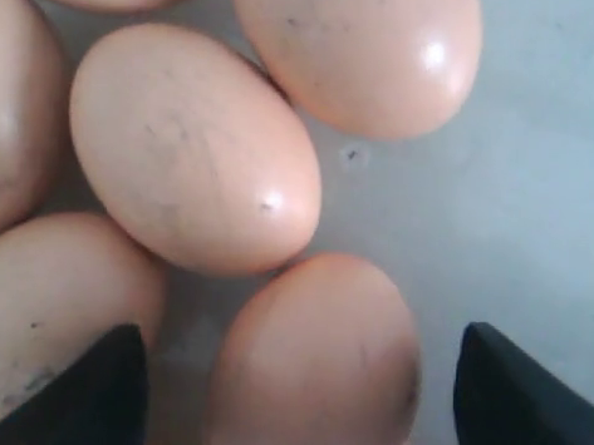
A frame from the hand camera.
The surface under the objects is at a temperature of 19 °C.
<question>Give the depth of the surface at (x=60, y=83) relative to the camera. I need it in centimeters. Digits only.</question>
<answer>13.0</answer>
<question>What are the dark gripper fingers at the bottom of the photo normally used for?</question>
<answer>They are used for grasping and holding objects.</answer>
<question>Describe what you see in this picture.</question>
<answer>Several brown eggs with small dark marks lie on a plain grey surface, with two dark, blurry gripper tips at the bottom edge.</answer>
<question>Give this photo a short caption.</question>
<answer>Brown eggs on a grey surface</answer>
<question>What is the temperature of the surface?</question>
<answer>19 °C</answer>
